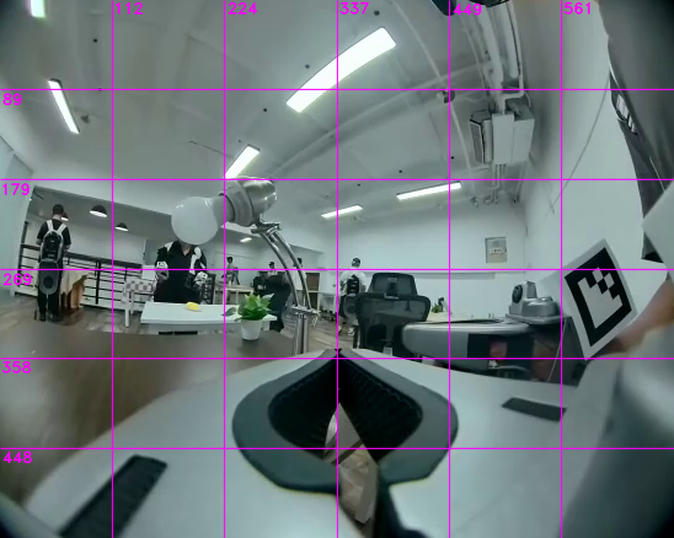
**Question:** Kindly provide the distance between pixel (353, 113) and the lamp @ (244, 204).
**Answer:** 302 centimeters

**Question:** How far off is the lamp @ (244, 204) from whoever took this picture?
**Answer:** 18 centimeters

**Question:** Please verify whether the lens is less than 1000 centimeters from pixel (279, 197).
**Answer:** yep

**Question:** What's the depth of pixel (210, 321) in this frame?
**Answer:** 98 centimeters

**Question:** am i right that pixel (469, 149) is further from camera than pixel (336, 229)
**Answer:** nope

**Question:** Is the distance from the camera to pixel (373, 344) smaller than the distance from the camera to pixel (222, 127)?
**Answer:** yep

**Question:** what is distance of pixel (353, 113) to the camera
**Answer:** 221 centimeters

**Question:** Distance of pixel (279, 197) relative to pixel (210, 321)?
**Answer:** 455 centimeters

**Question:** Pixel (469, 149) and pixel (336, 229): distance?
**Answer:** 402 centimeters

